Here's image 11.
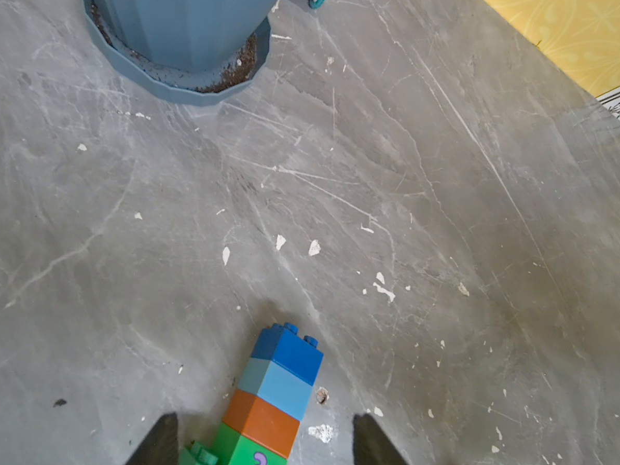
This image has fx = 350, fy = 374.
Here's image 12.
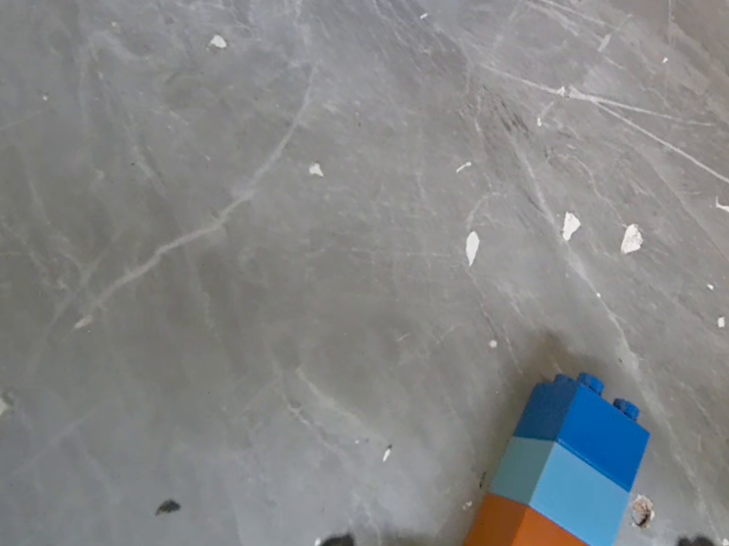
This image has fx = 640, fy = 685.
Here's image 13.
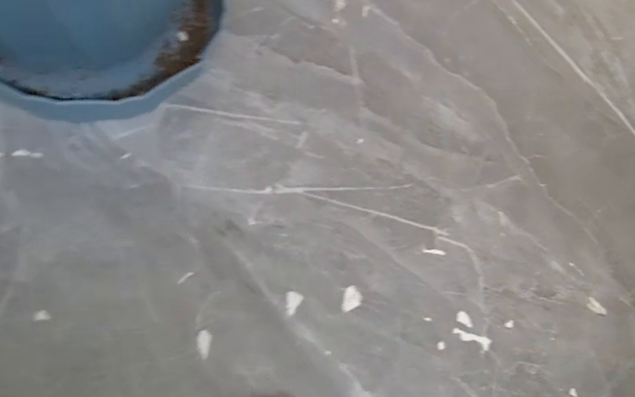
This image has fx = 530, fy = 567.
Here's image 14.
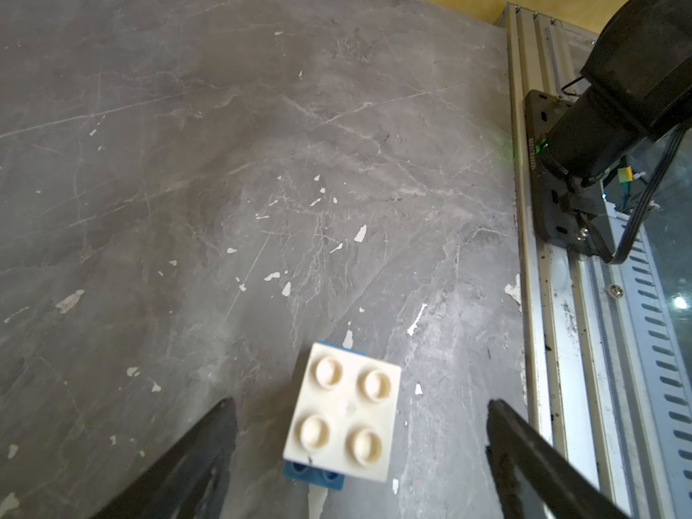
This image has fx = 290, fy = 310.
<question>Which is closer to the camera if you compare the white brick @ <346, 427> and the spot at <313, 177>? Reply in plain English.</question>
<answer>The white brick @ <346, 427>, I think.</answer>
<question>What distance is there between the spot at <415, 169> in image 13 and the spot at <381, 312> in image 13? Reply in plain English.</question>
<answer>The distance is about 8.3 cm.</answer>
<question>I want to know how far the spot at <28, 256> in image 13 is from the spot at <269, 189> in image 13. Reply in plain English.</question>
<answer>Around 10.1 cm.</answer>
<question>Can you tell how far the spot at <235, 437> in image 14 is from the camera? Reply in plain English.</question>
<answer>10.0 cm.</answer>
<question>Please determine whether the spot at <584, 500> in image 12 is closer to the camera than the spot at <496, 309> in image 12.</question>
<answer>Yes</answer>
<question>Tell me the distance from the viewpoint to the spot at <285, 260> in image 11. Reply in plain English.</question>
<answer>Close to 24.9 cm.</answer>
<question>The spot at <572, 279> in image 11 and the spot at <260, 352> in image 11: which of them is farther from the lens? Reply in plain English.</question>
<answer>The more distant is the spot at <572, 279> in image 11.</answer>
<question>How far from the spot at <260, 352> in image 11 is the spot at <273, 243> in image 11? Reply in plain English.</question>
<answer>Estimated: 7.2 cm.</answer>
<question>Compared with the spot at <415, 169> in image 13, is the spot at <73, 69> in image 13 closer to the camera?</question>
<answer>Yes</answer>
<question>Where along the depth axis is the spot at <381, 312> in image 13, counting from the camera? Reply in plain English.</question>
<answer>About 25.8 cm from the camera.</answer>
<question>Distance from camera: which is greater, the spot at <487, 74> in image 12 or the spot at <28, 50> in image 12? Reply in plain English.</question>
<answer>The spot at <487, 74> in image 12 is farther.</answer>
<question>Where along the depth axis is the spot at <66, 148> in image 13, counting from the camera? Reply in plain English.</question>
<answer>24.5 cm, roughly.</answer>
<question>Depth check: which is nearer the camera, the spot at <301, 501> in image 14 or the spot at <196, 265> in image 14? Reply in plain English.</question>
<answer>The spot at <301, 501> in image 14 is nearer the lens.</answer>
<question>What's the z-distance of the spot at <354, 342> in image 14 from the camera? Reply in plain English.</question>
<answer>The depth is 19.4 cm.</answer>
